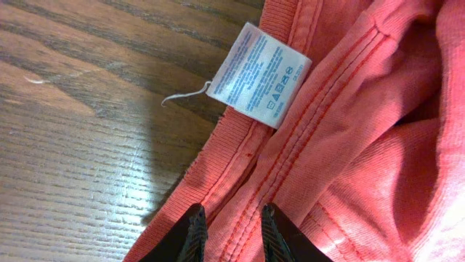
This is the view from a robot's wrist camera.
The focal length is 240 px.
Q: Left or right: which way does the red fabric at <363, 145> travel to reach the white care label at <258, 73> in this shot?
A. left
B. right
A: A.
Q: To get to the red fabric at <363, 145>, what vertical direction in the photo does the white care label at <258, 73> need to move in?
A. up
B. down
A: B.
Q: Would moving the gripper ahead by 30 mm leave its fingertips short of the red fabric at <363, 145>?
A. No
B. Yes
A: A.
